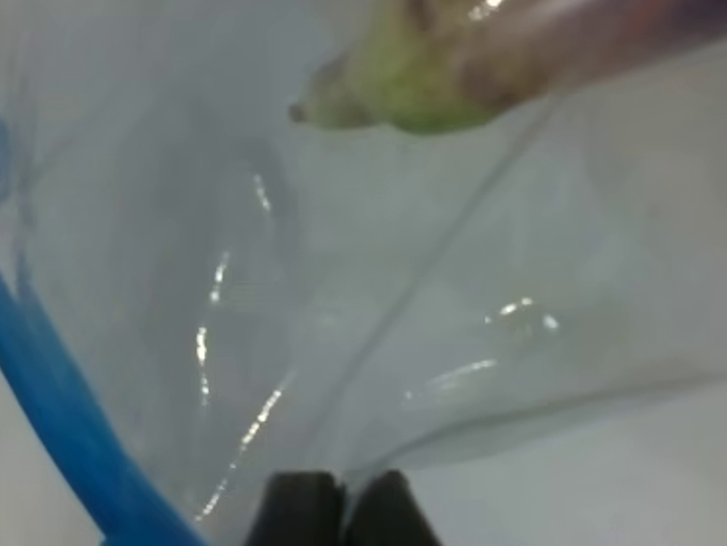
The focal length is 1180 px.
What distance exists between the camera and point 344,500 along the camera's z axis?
0.109 m

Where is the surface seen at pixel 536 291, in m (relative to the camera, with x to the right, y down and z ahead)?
(0.036, 0.004, 0.246)

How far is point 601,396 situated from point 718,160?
1.98 inches

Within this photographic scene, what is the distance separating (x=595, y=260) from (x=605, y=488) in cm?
4.4

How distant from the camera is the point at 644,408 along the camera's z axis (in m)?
0.225

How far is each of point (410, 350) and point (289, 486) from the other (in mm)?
163

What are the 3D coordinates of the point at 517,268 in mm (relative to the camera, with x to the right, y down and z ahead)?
(32, -1, 250)

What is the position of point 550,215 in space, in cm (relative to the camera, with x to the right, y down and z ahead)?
(3.8, -1.2, 24.3)

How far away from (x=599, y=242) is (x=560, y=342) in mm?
22

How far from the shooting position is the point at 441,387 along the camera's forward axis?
0.266 m

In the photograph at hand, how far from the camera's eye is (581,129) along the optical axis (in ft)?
0.772

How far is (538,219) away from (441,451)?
57mm

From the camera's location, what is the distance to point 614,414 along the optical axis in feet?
0.755

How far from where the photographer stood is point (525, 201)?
0.247 meters

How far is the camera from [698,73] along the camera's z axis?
0.706 ft

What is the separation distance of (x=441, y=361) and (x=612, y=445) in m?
0.048

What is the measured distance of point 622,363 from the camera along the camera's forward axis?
0.229 m

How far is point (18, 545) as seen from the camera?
0.459 meters
